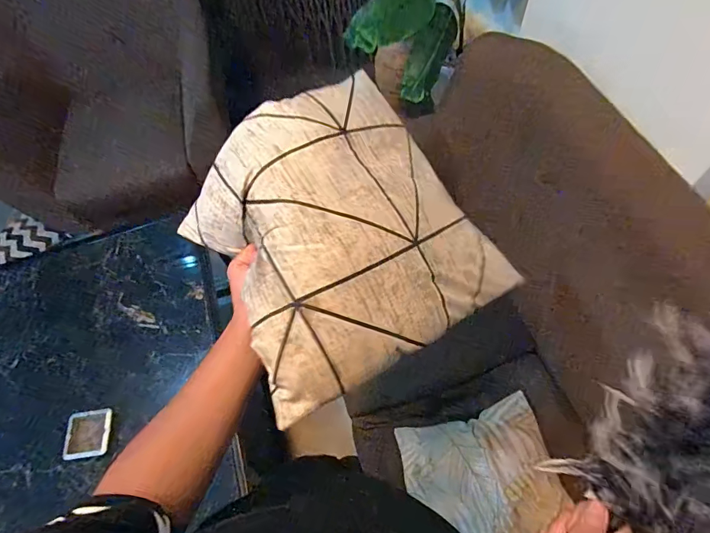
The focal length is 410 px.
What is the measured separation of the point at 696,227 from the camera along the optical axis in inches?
28.73

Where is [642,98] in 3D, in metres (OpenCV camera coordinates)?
(0.710, -0.412, 1.055)

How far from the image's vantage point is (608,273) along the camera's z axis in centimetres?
88.2

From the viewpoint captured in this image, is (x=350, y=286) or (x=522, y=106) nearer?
(x=350, y=286)

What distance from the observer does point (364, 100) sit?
0.546 meters

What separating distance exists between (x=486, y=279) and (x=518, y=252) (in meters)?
0.594

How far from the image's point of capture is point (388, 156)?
504 millimetres

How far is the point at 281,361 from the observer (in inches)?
15.63

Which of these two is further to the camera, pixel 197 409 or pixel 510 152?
pixel 510 152

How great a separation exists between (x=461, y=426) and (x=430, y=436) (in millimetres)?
80

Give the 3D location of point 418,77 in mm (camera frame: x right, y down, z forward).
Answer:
(183, -544, 1233)

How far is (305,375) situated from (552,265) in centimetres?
79.8

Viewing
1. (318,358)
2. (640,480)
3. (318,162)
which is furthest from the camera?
(318,162)

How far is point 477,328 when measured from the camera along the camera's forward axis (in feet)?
3.606

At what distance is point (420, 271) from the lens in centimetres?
45.5

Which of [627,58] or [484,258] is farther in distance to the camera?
[627,58]

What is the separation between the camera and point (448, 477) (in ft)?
3.003

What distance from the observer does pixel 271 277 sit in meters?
0.413

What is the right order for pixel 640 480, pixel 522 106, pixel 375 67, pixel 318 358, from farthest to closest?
1. pixel 375 67
2. pixel 522 106
3. pixel 318 358
4. pixel 640 480

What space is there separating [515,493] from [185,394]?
0.778 m

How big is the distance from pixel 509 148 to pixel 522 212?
0.160m

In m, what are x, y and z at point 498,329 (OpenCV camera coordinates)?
(0.374, 0.167, 1.076)

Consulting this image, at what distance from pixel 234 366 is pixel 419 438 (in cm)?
69.4
